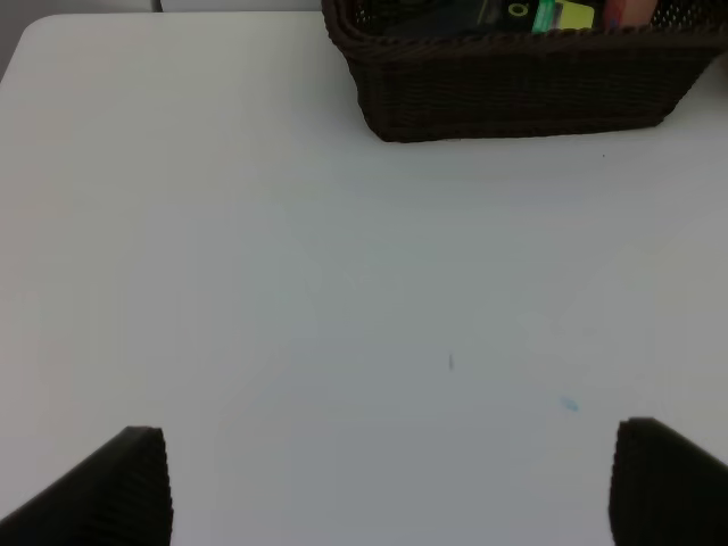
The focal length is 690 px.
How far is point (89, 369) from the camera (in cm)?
41.7
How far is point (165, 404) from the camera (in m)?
0.41
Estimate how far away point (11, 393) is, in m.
0.41
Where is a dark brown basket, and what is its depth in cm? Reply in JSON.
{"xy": [512, 85], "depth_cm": 48.7}
